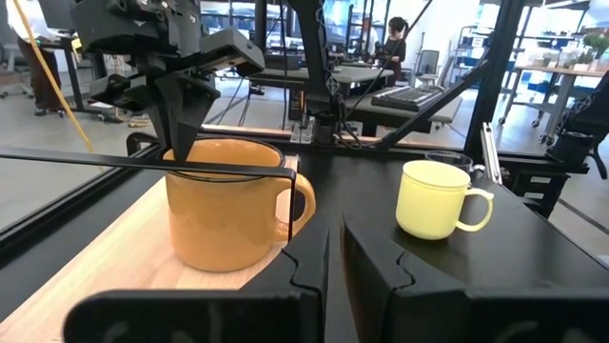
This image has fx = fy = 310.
If a divider is placed between the mid-size yellow handled mug at (x=434, y=185) and the orange-brown mug at (x=225, y=224), on which side of it in the image does the orange-brown mug at (x=225, y=224) end up, right or left? left
If objects are stored in an array ordered by image column, with index 0 at the left, which gets the last index: the orange-brown mug at (x=225, y=224) or the mid-size yellow handled mug at (x=434, y=185)? the mid-size yellow handled mug
